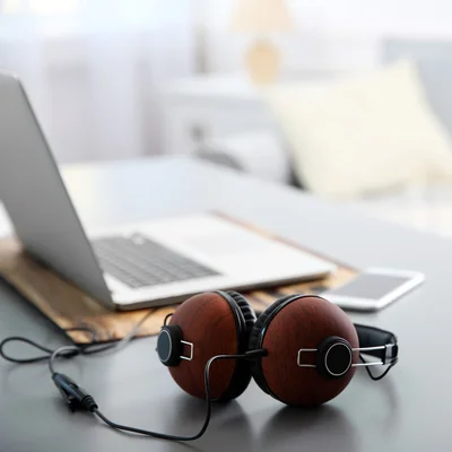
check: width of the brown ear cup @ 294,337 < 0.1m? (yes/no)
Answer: yes
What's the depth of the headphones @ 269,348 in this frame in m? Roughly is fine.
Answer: 1.0
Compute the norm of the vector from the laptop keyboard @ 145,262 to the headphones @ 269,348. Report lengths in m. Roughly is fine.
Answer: 0.4
